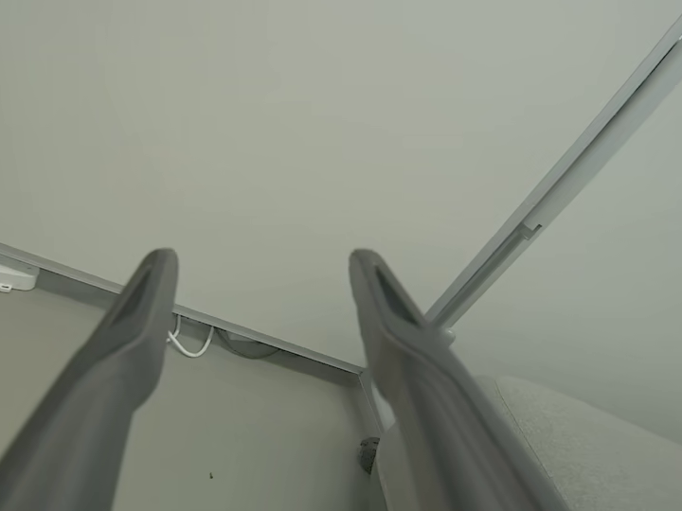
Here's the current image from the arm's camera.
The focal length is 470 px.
Which would the camera see as farther away: pixel x=489, y=83 or pixel x=305, y=405?
Options: pixel x=305, y=405 | pixel x=489, y=83
pixel x=305, y=405
In this picture, how far from the camera is pixel x=294, y=481?
Options: 188.7 centimeters | 48.7 centimeters | 76.4 centimeters | 120.1 centimeters
76.4 centimeters
Pick the farther one: pixel x=250, y=449 or pixel x=358, y=411.
Options: pixel x=358, y=411 | pixel x=250, y=449
pixel x=358, y=411
From this vantage point, how far off is pixel x=668, y=89?
Options: 35.0 centimeters | 16.0 centimeters | 76.3 centimeters
76.3 centimeters
What's the depth to pixel x=253, y=371?
Options: 18.1 centimeters | 90.8 centimeters | 31.0 centimeters | 53.0 centimeters
90.8 centimeters
How far is pixel x=250, y=449 located from pixel x=489, y=83?
Options: 68.4 centimeters | 120.6 centimeters
68.4 centimeters
